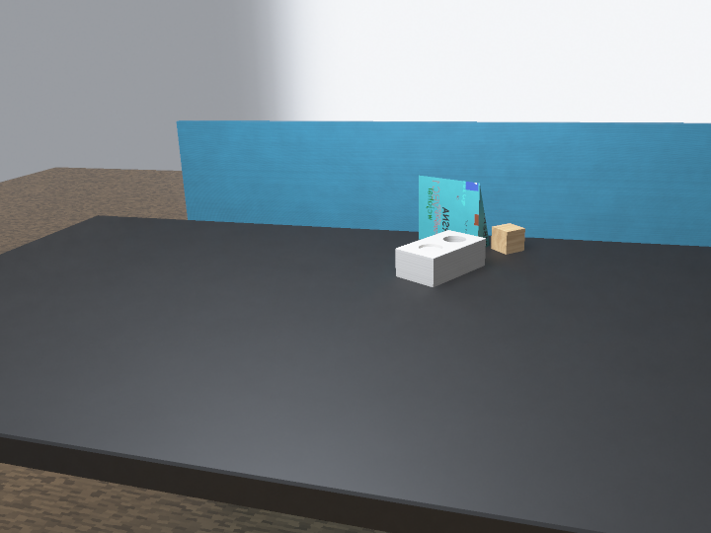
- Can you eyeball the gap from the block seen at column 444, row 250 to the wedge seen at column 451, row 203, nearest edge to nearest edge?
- 4.4 cm
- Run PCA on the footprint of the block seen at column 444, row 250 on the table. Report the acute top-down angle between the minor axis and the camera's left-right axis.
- 46°
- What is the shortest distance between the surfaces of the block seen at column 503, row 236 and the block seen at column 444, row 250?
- 5.9 cm
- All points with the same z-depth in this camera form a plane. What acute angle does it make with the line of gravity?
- 19°
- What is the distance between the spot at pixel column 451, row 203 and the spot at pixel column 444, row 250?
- 14.6 cm
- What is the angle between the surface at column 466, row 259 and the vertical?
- 0°
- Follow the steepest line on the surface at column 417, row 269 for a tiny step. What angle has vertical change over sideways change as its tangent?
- 90°
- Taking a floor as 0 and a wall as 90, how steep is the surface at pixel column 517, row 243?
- 90°
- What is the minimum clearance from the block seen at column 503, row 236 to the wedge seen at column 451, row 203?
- 0.9 cm
